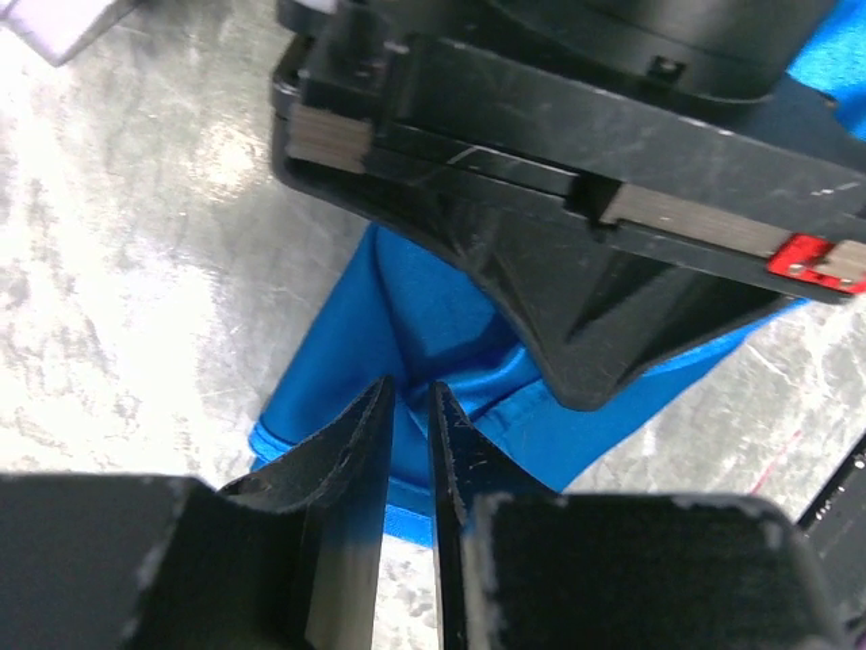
sideways alignment to the cloth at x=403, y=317: 0.2 cm left
the cloth offset from fingertips along pointing direction: 1.7 cm
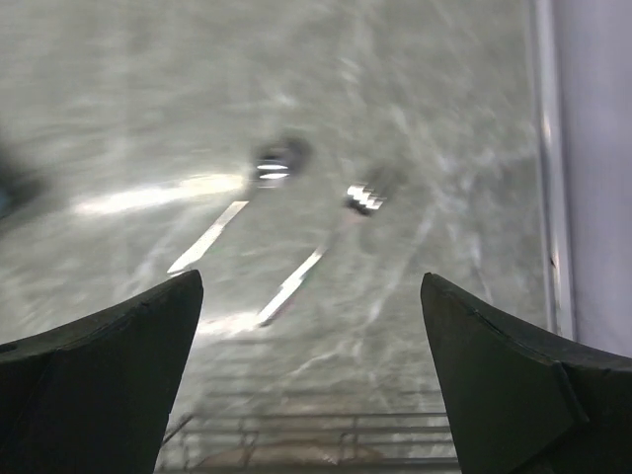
sideways alignment to the spoon at x=279, y=160: 3.5 cm left
the spoon at x=279, y=160 offset from fingertips along pointing direction: 18.8 cm
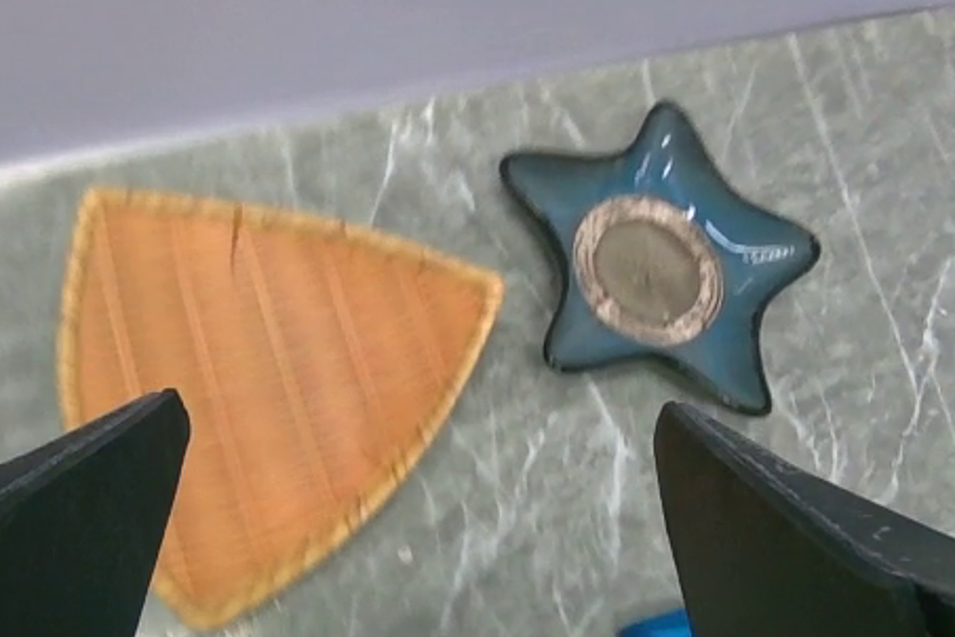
sideways alignment to the dark blue star-shaped dish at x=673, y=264: 15.1 cm right
the dark blue star-shaped dish offset from fingertips along pointing direction: 29.4 cm
